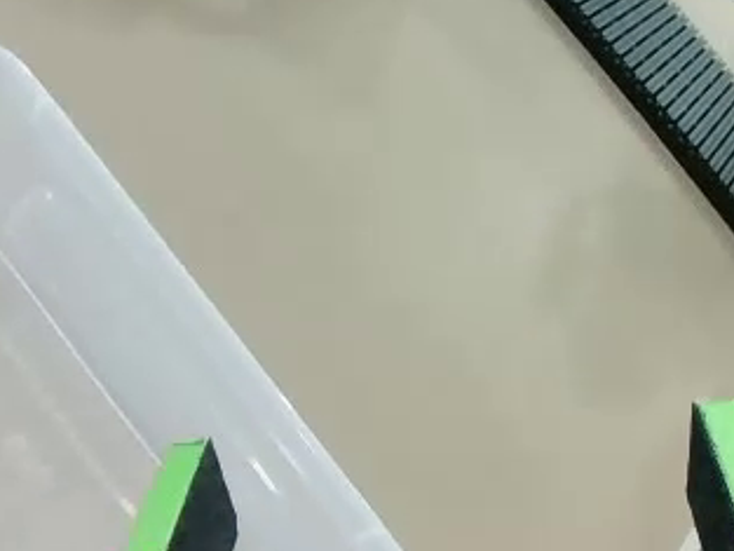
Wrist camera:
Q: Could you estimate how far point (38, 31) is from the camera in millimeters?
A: 473 mm
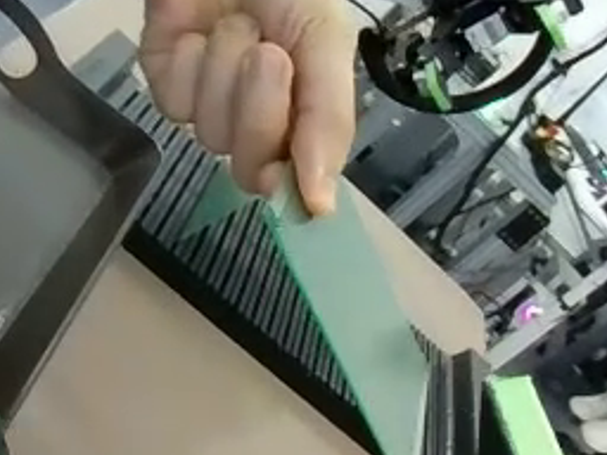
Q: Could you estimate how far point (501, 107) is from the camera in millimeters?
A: 2471 mm
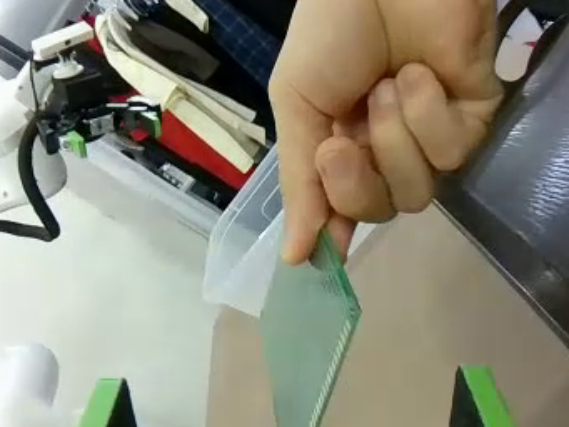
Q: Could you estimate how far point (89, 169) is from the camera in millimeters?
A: 2019 mm
